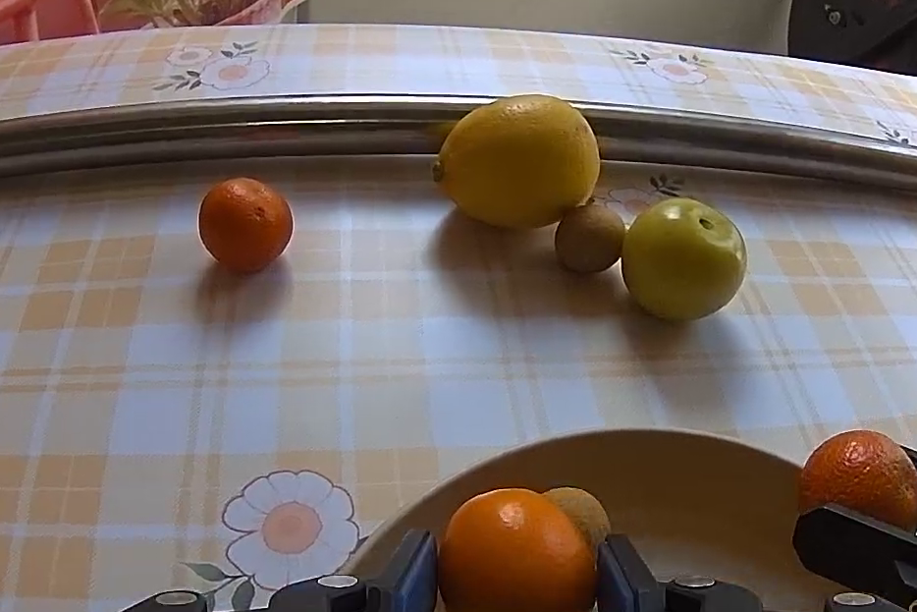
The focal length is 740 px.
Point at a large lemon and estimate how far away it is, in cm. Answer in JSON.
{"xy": [517, 161], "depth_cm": 26.8}
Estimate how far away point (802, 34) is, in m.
1.265
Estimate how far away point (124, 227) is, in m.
0.270
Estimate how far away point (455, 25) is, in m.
1.338
